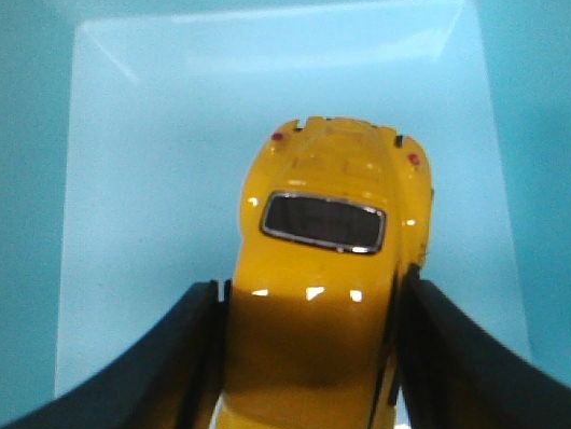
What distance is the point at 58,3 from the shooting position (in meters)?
0.269

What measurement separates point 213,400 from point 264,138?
179 mm

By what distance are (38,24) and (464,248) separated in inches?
9.03

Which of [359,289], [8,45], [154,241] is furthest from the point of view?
[154,241]

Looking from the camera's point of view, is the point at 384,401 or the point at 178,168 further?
the point at 178,168

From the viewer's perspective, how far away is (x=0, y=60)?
22.7 centimetres

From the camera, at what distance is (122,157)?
275 millimetres

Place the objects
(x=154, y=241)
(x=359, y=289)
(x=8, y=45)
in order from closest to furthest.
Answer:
(x=359, y=289) < (x=8, y=45) < (x=154, y=241)

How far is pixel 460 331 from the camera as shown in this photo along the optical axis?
91 mm

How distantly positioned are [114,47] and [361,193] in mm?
224

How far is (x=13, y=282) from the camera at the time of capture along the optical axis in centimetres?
22.9

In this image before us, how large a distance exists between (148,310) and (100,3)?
0.522ft

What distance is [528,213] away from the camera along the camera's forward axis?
23.3cm

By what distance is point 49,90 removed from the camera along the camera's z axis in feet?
0.862

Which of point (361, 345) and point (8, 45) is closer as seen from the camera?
point (361, 345)

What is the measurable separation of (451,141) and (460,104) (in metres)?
0.021

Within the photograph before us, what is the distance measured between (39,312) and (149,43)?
146 millimetres

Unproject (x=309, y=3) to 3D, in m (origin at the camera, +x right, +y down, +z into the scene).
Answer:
(0.013, -0.113, 0.280)

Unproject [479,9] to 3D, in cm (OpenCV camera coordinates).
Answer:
(10.2, -10.8, 27.1)

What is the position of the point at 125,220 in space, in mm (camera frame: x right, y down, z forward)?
(-80, 3, 268)

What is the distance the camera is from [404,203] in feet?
0.376

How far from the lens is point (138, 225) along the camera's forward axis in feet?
0.877

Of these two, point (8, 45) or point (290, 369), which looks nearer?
point (290, 369)
